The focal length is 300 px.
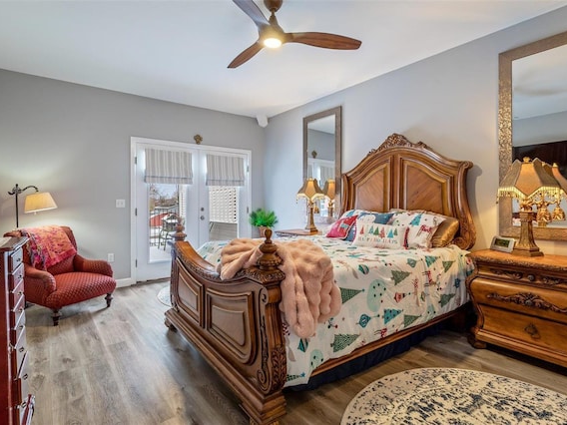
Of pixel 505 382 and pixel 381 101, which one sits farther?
pixel 381 101

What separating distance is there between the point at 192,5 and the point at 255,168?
136 inches

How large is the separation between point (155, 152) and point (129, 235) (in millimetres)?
1339

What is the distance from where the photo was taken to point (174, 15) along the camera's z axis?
261 centimetres

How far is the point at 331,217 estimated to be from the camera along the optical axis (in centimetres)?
444

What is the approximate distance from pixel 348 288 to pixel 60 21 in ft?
11.0

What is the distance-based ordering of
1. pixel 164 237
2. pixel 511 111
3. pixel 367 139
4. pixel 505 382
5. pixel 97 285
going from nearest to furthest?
pixel 505 382 < pixel 511 111 < pixel 97 285 < pixel 367 139 < pixel 164 237

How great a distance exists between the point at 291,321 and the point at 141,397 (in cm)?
116

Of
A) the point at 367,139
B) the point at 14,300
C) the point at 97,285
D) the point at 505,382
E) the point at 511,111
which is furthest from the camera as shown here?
the point at 367,139

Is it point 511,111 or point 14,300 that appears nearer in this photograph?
point 14,300

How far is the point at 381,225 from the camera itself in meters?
3.01

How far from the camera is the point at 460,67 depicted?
3.10m

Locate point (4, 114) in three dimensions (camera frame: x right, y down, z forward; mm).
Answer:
(-3333, -1175, 3594)

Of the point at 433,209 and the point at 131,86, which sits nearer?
the point at 433,209

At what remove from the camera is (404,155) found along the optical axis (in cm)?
349

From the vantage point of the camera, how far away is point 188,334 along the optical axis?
239 centimetres

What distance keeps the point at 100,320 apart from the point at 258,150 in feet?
12.7

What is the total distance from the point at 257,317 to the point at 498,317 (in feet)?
6.73

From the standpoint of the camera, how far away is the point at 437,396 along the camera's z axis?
6.09 ft

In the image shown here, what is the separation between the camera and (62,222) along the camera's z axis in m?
3.96

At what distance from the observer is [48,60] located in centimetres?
341

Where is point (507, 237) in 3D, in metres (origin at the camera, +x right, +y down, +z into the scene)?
(2.01, 0.23, 2.72)

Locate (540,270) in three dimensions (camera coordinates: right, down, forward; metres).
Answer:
(1.85, 0.42, 2.18)
